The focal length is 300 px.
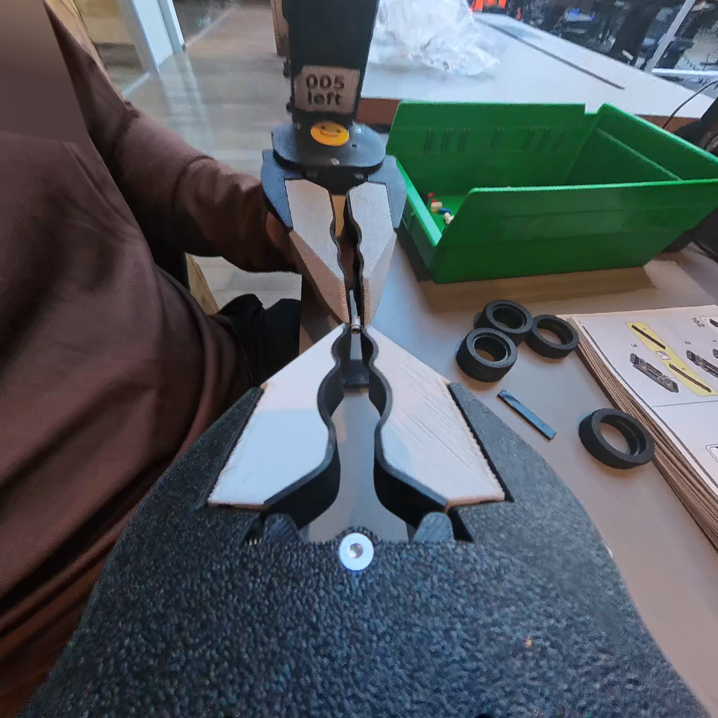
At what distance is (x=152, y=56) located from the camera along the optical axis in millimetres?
3044

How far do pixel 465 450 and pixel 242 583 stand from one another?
0.054 metres

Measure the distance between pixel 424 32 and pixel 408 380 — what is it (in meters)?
0.721

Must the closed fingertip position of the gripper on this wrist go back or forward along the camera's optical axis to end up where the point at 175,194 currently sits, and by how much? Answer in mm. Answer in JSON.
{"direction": "forward", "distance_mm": 150}

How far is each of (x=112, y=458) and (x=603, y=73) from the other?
1051 mm

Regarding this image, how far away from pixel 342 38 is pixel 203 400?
0.811 feet

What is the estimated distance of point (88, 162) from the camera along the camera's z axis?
21.7cm

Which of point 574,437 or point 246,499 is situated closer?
point 246,499

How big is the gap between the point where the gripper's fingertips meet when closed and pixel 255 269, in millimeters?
225

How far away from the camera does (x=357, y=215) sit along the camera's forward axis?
0.177 meters

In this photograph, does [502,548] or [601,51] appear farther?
[601,51]

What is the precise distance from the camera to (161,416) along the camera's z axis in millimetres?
208

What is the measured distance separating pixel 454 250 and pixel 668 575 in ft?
0.883

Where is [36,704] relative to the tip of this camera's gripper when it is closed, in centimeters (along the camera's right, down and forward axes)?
(-4.2, 6.0, -11.3)

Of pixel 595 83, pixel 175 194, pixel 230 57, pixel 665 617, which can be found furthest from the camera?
pixel 230 57

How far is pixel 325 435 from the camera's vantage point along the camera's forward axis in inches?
3.09

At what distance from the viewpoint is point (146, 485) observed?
0.193 metres

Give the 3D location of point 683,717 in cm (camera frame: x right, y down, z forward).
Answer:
(4.2, 4.6, 3.9)

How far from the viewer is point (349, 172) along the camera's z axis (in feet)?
0.635

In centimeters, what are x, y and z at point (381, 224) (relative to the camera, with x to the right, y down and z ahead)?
(1.4, -7.9, 17.7)

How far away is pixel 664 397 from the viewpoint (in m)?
0.233

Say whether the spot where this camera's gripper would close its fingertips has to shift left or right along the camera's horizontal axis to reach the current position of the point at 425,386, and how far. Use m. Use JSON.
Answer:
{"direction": "right", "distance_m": 0.022}

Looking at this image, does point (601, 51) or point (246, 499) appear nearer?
point (246, 499)

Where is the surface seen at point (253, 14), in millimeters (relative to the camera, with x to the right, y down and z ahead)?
(-1619, -5304, 4632)

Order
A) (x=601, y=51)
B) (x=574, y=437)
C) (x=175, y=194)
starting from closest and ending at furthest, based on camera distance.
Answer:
(x=574, y=437) < (x=175, y=194) < (x=601, y=51)

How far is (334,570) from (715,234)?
0.567 m

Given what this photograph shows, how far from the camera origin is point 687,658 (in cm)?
15.7
